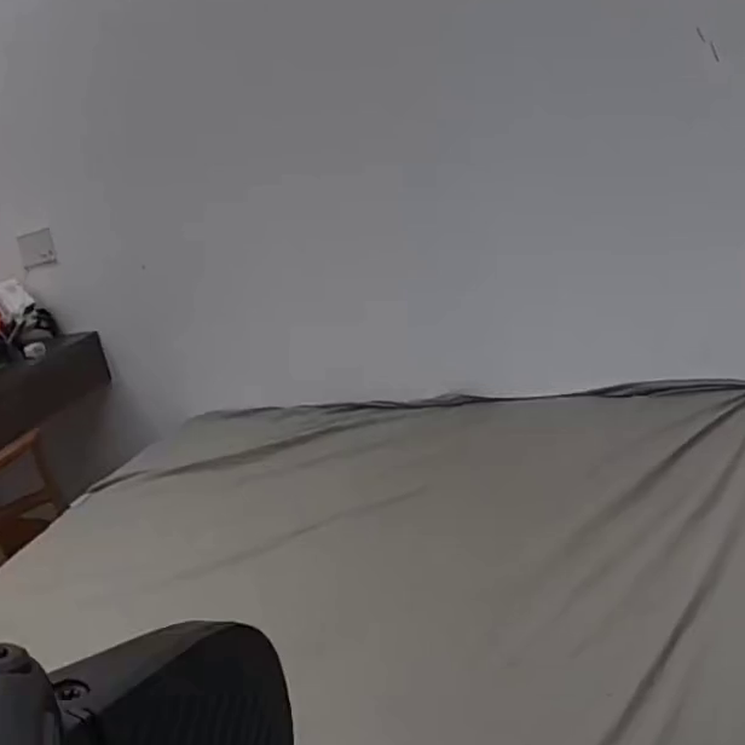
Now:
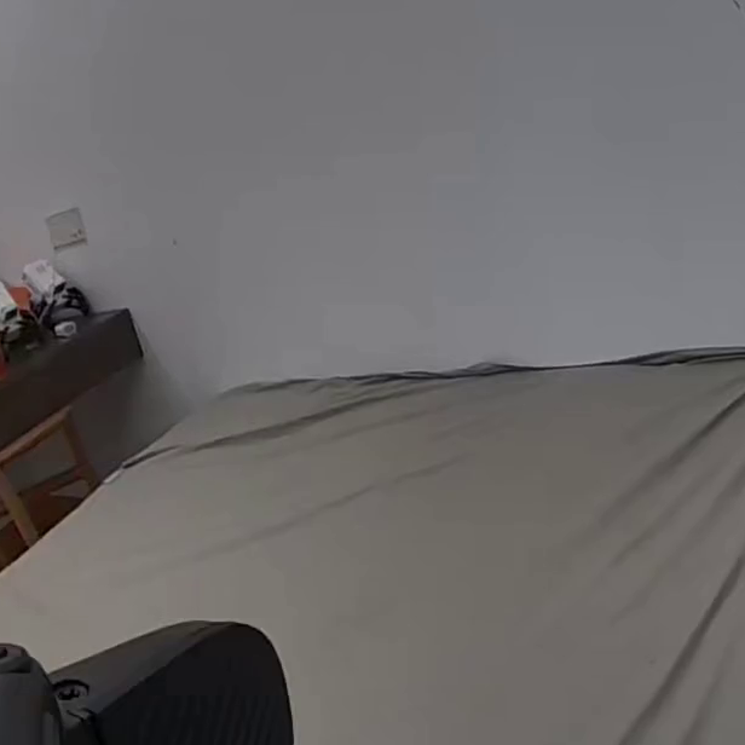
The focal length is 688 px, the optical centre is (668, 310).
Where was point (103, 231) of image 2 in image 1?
[74, 250]
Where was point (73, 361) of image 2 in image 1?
[41, 382]
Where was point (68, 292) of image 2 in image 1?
[37, 313]
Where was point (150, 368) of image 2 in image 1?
[118, 392]
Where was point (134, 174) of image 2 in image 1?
[106, 196]
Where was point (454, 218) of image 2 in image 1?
[421, 248]
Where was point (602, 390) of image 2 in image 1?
[567, 420]
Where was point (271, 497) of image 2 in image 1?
[237, 524]
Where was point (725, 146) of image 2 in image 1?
[690, 180]
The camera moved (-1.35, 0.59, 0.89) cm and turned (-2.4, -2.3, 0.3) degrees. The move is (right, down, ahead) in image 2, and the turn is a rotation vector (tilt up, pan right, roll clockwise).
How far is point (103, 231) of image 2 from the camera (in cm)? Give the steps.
Match in image 1: (74, 250)
Lens distortion: too large to triangulate
Estimated depth ≈ 139.3 cm
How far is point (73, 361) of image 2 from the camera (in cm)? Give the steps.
Match in image 1: (41, 382)
Lens distortion: too large to triangulate
Estimated depth ≈ 125.5 cm
